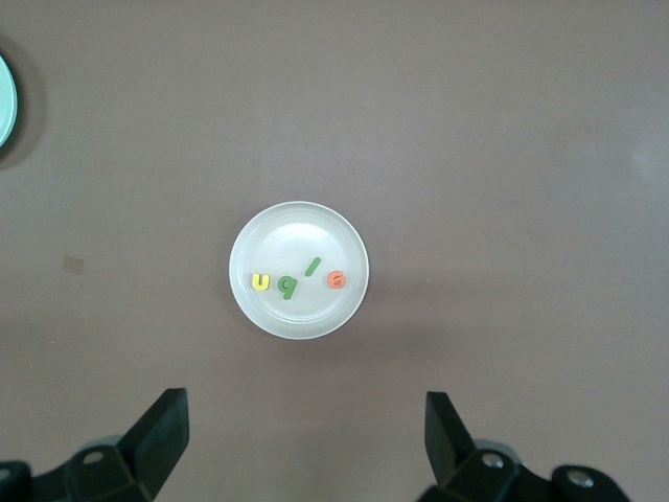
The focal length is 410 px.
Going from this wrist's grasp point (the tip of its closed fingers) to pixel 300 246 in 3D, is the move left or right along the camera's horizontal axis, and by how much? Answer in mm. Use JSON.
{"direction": "left", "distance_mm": 43}

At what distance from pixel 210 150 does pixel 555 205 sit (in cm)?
50.9

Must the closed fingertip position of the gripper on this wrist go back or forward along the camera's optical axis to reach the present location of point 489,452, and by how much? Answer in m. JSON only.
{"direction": "back", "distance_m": 0.055}

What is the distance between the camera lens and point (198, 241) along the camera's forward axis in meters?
0.595

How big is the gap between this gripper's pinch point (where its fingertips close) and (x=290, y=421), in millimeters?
505

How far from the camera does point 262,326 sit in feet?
1.924

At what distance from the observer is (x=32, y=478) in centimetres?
10.5

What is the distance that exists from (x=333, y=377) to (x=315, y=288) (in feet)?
0.462

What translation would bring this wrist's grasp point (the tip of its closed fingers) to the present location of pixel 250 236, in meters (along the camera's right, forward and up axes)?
(-0.114, 0.418, 0.082)

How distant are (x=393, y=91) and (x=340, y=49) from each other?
9.5 centimetres

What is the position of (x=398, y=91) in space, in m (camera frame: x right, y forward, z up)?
(0.088, 0.574, 0.229)

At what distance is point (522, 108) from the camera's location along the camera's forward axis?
576 millimetres

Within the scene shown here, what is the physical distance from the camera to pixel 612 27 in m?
0.565

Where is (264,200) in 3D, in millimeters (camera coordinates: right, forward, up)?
(-105, 589, 76)

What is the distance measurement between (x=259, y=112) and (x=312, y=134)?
8.1 cm

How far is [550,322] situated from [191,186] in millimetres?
571

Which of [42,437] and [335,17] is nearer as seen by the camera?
[335,17]

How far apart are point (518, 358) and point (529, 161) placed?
0.965 feet

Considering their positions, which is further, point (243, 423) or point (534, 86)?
point (243, 423)

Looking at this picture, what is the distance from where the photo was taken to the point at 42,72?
571mm

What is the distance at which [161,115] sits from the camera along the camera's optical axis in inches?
22.71

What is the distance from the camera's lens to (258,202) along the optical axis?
0.589 m

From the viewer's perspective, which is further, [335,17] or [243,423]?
[243,423]

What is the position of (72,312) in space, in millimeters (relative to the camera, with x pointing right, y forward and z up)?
(-400, 606, -90)

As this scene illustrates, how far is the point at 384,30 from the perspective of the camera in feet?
1.855
